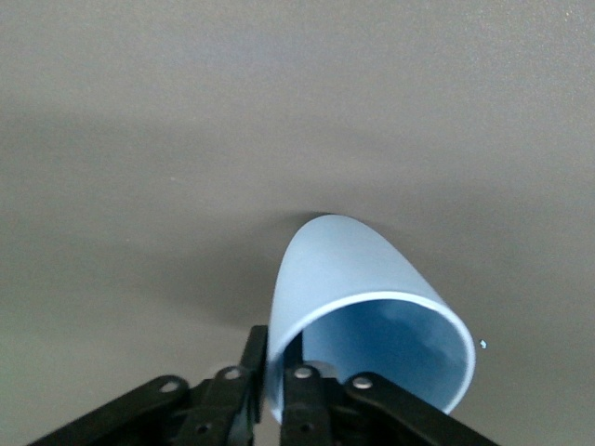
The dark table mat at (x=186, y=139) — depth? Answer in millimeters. 211 millimeters
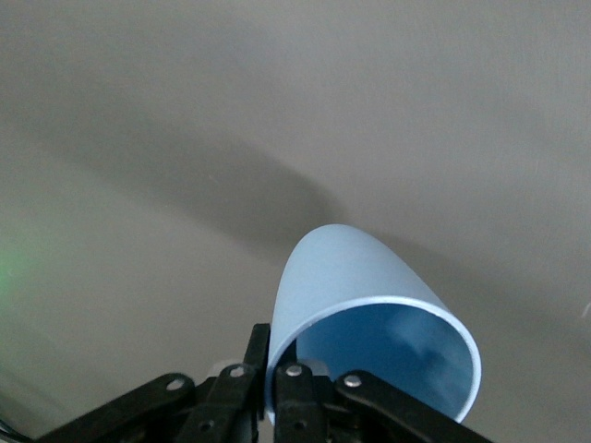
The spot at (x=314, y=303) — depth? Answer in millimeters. 130 millimeters
